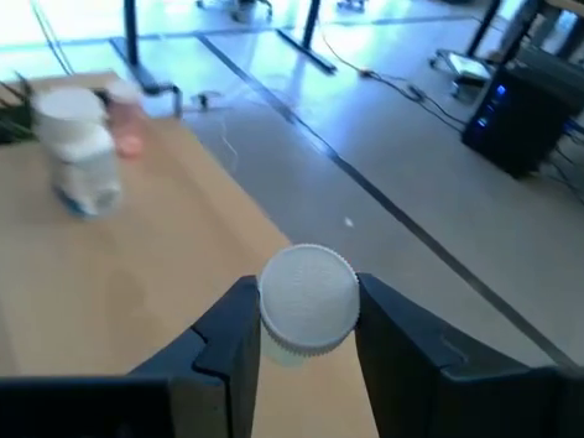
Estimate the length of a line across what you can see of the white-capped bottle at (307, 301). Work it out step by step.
Real span ≈ 2.8 cm
Edges: (302, 244), (313, 355)
Apparent span = √((313 − 302)² + (355 − 244)²) = 112 px
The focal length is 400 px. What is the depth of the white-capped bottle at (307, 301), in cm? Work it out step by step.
Distance from the camera = focal length × real span / apparent span = 400 × 2.8 / 112 = 10.0 cm
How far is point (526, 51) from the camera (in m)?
2.463
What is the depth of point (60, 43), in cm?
255.0
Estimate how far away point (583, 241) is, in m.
2.089
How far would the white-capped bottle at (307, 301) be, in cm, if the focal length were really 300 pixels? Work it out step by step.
Distance from the camera = focal length × real span / apparent span = 300 × 2.8 / 112 = 7.5 cm
